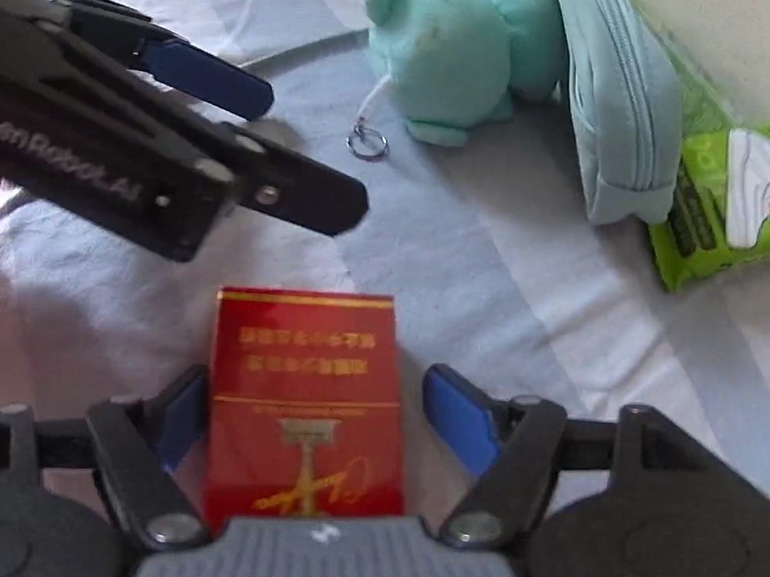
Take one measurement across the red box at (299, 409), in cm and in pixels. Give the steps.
Physical size ≈ 4.5 cm
Endpoints: (207, 409), (400, 409)
Apparent size = 400 − 207 = 193 px
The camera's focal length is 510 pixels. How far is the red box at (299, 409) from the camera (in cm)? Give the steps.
Distance from the camera = focal length × physical size ÷ apparent size = 510 × 4.5 ÷ 193 = 11.9 cm
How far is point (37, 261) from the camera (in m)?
0.157
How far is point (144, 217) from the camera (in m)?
0.097
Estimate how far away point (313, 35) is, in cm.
22.3
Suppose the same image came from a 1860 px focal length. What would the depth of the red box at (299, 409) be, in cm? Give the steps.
Distance from the camera = focal length × physical size ÷ apparent size = 1860 × 4.5 ÷ 193 = 43.4 cm
